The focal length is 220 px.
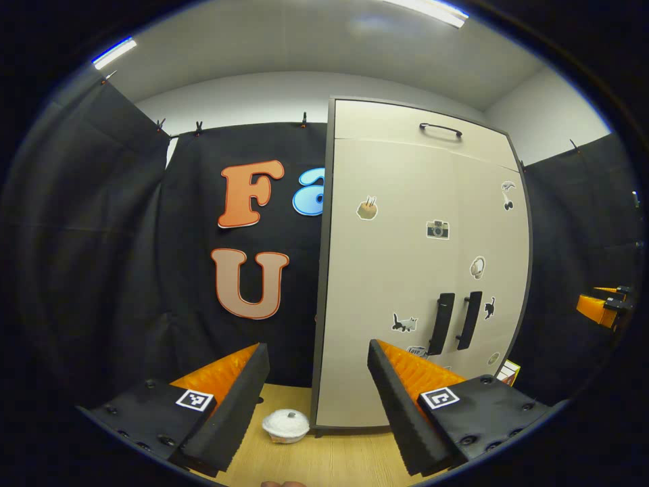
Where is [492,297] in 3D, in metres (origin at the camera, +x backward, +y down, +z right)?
(-0.389, 0.143, 0.405)

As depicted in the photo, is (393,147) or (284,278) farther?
(284,278)

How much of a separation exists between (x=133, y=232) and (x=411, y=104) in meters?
1.043

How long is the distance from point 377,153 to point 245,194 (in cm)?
59.2

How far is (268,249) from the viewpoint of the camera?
0.787 metres

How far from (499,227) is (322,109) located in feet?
3.468

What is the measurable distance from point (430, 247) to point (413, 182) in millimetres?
156

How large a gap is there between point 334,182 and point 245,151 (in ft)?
2.282

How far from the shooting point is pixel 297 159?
880mm

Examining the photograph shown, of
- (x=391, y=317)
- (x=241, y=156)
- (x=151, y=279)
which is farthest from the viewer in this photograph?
(x=241, y=156)

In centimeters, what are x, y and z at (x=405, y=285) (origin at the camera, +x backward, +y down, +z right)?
(-37.8, 8.9, 15.3)

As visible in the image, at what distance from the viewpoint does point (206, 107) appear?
0.939 meters

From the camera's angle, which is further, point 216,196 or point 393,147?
point 216,196

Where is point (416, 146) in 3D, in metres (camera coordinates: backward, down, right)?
(-0.420, -0.253, 0.212)

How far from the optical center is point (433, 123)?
1.441 ft

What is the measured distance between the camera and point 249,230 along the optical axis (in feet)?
2.596

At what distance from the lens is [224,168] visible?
820mm

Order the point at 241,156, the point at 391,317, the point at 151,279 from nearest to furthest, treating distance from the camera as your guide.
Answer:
the point at 391,317
the point at 151,279
the point at 241,156

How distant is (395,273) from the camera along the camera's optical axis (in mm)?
380

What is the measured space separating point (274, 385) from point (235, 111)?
1.584 m

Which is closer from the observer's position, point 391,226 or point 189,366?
point 391,226

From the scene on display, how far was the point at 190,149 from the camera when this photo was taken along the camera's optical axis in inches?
31.69

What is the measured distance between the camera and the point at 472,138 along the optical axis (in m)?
0.433
